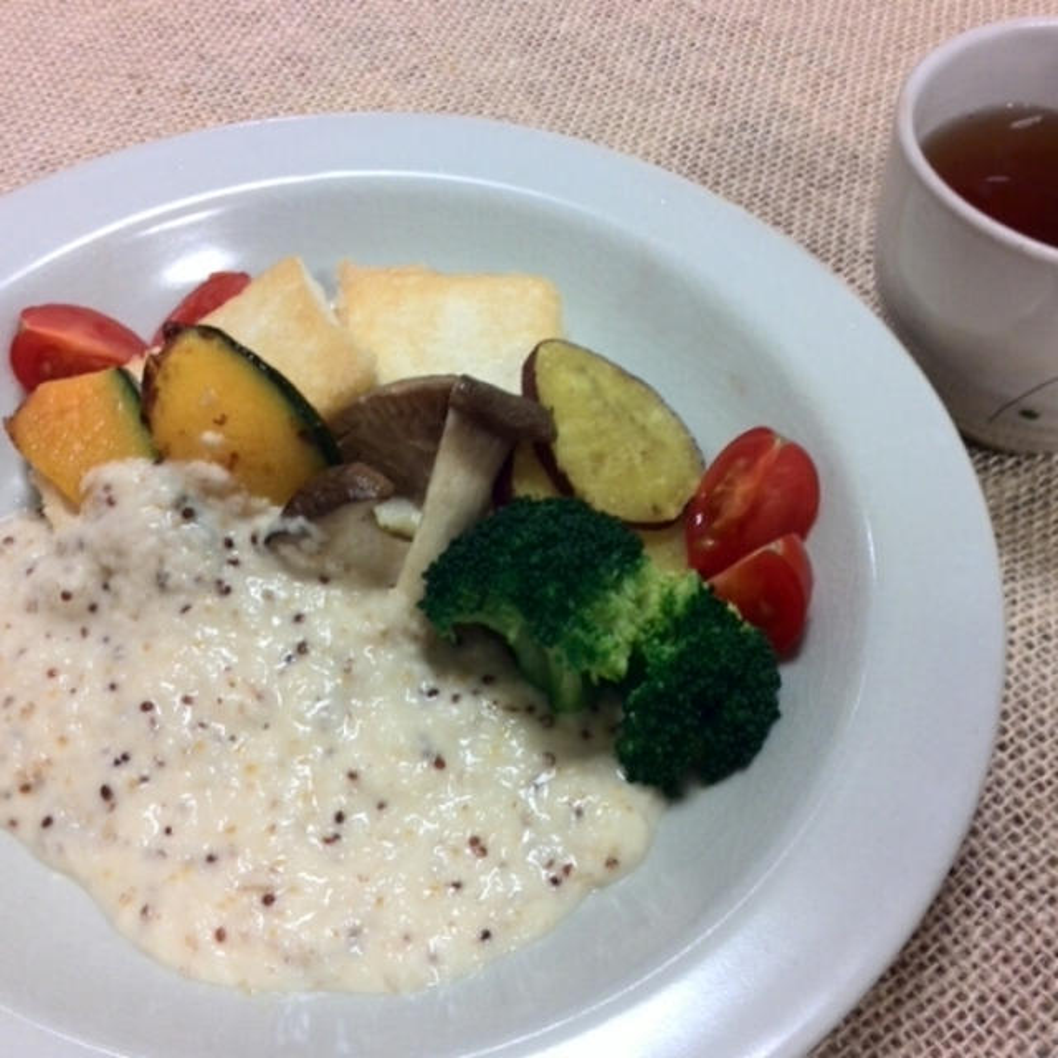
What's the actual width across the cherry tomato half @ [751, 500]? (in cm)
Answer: 2.2 cm
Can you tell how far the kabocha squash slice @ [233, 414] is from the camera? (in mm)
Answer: 368 mm
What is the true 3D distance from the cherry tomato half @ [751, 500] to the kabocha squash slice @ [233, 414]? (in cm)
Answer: 10.1 cm
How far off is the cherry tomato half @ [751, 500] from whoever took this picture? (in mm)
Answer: 359 mm
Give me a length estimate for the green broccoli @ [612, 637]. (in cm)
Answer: 6.6 cm
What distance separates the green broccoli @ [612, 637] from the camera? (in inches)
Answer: 13.6 in
